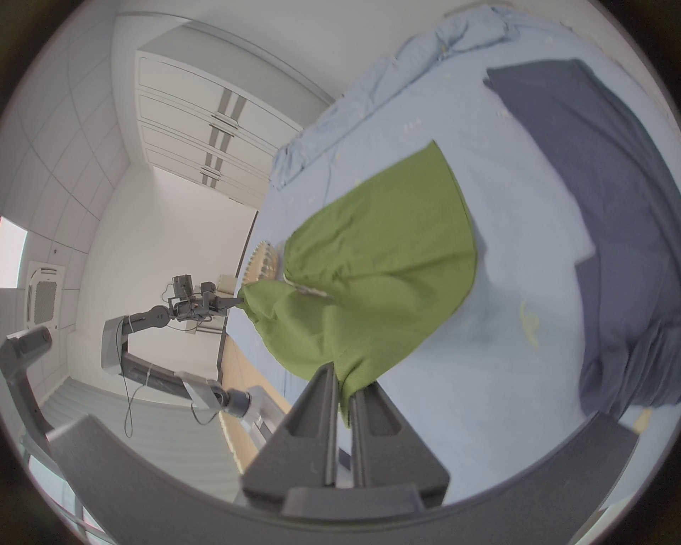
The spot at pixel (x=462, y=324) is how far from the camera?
About 0.192 m.

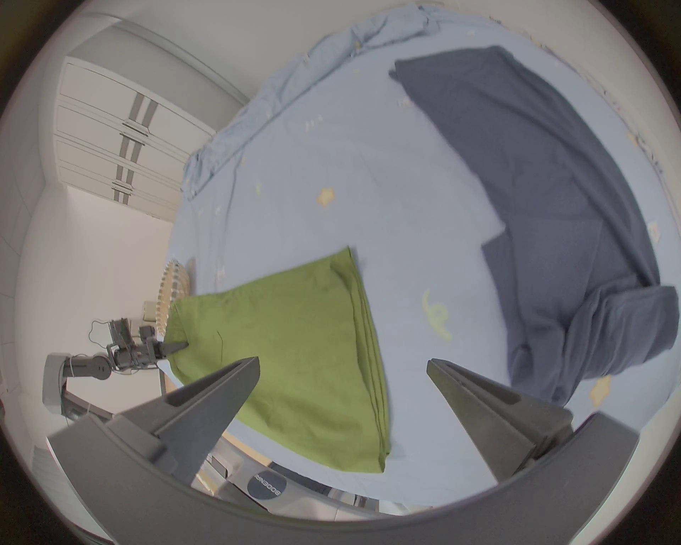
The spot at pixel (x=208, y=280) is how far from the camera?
About 0.449 m.

